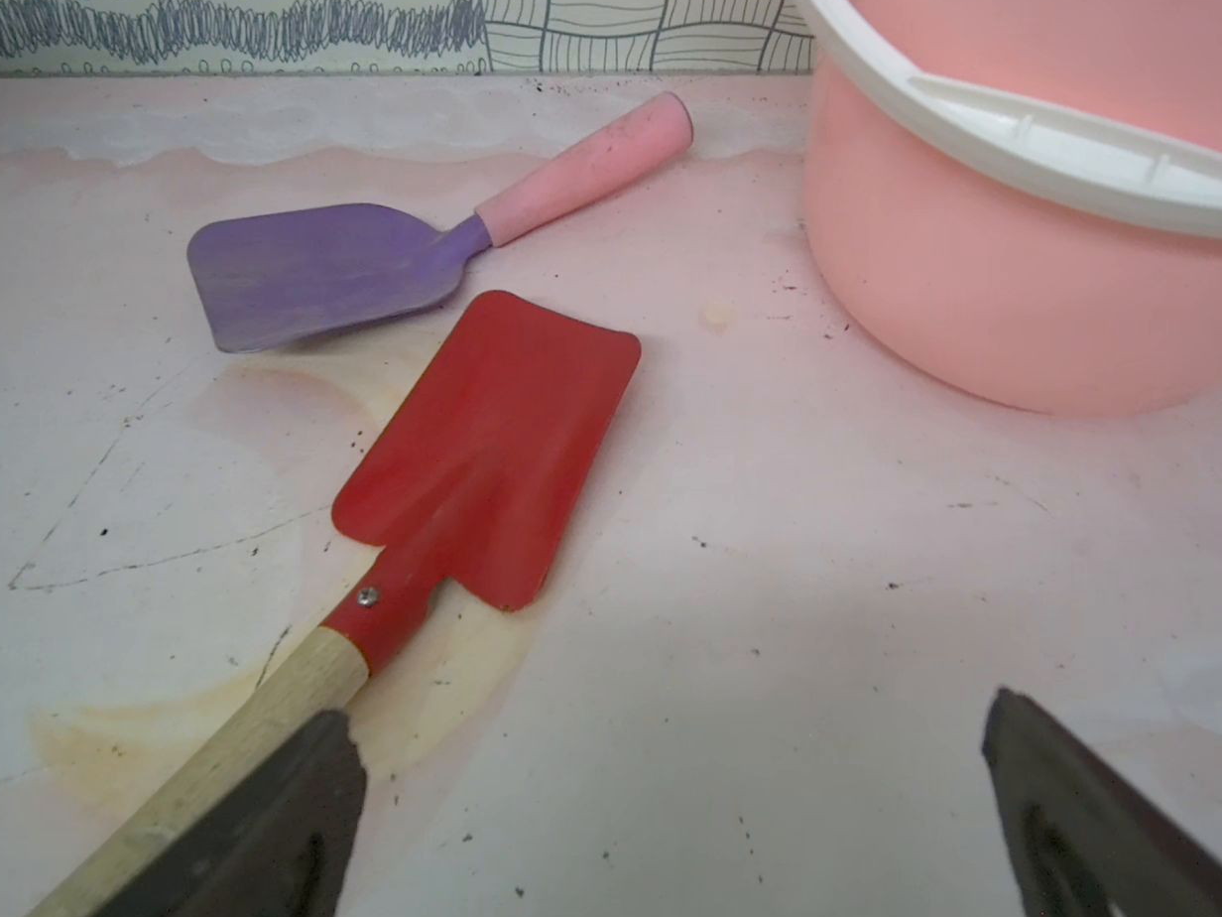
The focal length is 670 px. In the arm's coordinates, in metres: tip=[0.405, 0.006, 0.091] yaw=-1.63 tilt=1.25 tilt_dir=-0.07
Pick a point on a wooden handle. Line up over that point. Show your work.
Wooden handle: at (320, 675)
Where the gripper would land: (658, 862)
Gap right in the picture ~ -0.082 m
Gap up in the picture ~ 0.031 m
Picture right, in the arm's axes = (cos(yaw), sin(yaw)) = (cos(-1.63), sin(-1.63)) = (-0.059, -0.998)
Picture up, in the arm's axes = (-sin(yaw), cos(yaw)) = (0.998, -0.059)
Move = gap right * picture right + gap up * picture up = -0.082 * (-0.059, -0.998) + 0.031 * (0.998, -0.059) = (0.036, 0.080) m
New position = tip + move = (0.405, 0.006) + (0.036, 0.080) = (0.441, 0.086) m
Distance to move = sqrt(0.036**2 + 0.080**2) = 0.088 m
Lined up to begin with (within 0.02 m)? 0.088 >= 0.02, so no
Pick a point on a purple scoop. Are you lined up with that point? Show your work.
Purple scoop: at (301, 273)
Where the gripper would land: (658, 862)
Gap right in the picture ~ -0.133 m
Gap up in the picture ~ 0.158 m
Picture right, in the arm's axes = (cos(yaw), sin(yaw)) = (cos(-1.63), sin(-1.63)) = (-0.059, -0.998)
Picture up, in the arm's axes = (-sin(yaw), cos(yaw)) = (0.998, -0.059)
Move = gap right * picture right + gap up * picture up = -0.133 * (-0.059, -0.998) + 0.158 * (0.998, -0.059) = (0.166, 0.123) m
New position = tip + move = (0.405, 0.006) + (0.166, 0.123) = (0.571, 0.129) m
Distance to move = sqrt(0.166**2 + 0.123**2) = 0.207 m
Lined up (within 0.02 m)? 0.207 >= 0.02, so no
